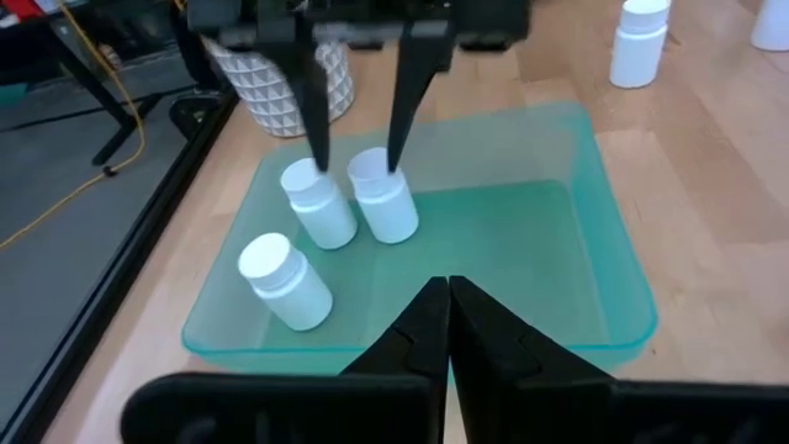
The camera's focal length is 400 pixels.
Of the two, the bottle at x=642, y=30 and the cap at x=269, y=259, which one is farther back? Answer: My answer is the bottle.
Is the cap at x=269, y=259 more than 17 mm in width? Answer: yes
